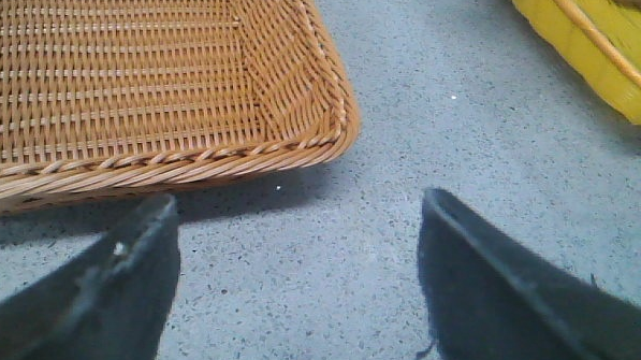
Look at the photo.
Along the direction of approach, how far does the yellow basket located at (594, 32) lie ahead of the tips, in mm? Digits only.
280

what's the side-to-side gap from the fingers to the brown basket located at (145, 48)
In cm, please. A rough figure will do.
10 left

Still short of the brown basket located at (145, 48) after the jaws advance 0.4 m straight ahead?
Nope.

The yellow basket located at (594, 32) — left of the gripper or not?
Nope.

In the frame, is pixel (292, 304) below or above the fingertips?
Below.

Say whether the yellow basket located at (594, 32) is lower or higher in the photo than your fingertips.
Higher.

